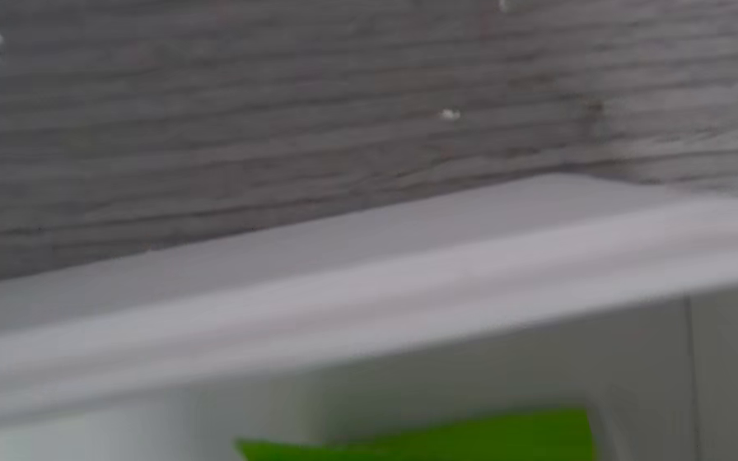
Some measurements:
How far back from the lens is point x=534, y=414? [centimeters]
8.9 cm

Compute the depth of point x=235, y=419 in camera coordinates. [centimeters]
9.4 cm

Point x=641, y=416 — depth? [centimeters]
8.9 cm

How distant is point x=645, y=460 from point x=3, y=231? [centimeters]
11.2 cm

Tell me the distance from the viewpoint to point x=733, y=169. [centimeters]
8.4 cm

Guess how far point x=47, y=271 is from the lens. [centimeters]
9.4 cm

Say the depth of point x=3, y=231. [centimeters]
9.4 cm

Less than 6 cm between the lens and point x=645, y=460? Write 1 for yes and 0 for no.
0

